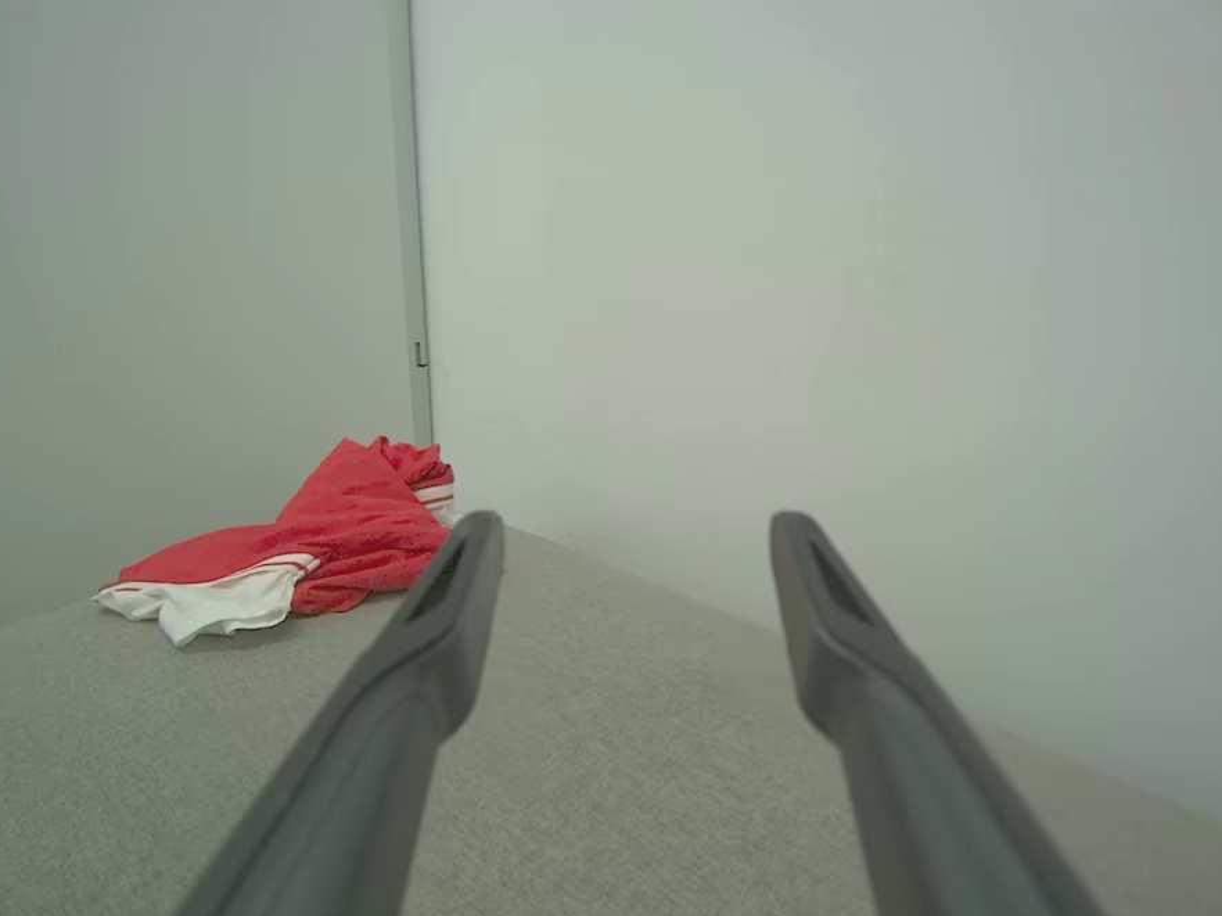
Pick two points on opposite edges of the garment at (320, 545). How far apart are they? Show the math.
Real span ~ 25.8 cm
Edges: (170, 635), (450, 469)
Span in the image = sqrt((450 - 170)**2 + (635 - 469)**2) = 326 px
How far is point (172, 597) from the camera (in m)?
0.434
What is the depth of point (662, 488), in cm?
76.3
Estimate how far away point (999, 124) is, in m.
0.489
